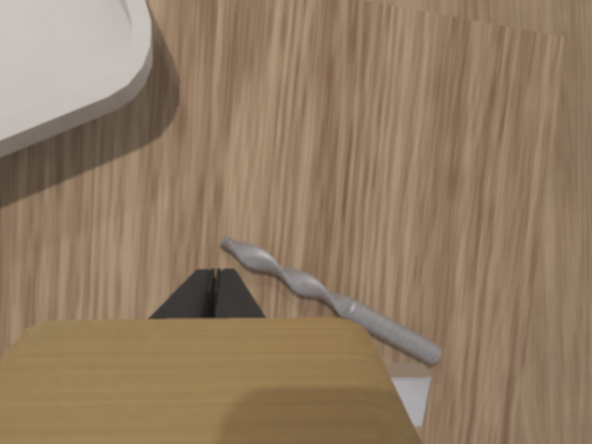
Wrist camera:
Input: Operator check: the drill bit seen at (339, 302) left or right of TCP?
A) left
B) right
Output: B) right
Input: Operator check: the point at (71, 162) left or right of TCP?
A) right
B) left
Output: B) left
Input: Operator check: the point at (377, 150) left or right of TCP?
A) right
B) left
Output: A) right
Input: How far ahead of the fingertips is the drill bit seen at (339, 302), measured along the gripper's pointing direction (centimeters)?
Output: 1.9 centimeters.
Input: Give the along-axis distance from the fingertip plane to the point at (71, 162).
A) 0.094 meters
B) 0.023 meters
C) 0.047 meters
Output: B) 0.023 meters
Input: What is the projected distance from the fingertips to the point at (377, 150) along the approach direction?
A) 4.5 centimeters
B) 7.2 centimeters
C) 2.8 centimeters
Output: A) 4.5 centimeters
